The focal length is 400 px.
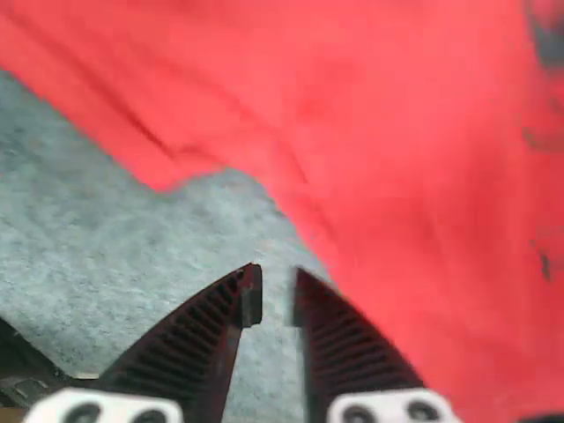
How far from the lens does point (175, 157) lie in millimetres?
174

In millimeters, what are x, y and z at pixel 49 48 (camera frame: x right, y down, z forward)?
(-87, -61, 153)

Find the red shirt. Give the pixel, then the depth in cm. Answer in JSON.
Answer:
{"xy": [397, 176], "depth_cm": 17.9}

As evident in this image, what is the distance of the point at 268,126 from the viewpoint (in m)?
0.170

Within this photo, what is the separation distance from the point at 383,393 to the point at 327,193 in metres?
0.113

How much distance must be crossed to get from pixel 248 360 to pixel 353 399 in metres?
0.163

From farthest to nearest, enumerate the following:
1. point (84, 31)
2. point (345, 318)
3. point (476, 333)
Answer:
point (476, 333) > point (84, 31) > point (345, 318)

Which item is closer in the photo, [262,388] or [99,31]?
[99,31]

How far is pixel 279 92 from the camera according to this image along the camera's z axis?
16.4 cm

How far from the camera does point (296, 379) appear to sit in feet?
0.760

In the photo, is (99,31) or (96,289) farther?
(96,289)

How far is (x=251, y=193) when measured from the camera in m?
0.182

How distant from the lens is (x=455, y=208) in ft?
0.593

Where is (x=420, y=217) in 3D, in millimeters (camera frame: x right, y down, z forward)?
(65, 4, 182)

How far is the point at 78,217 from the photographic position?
18.7cm

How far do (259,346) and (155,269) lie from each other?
0.071 metres

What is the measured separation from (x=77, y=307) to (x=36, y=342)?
3.7 cm

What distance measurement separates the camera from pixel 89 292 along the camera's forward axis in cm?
20.6
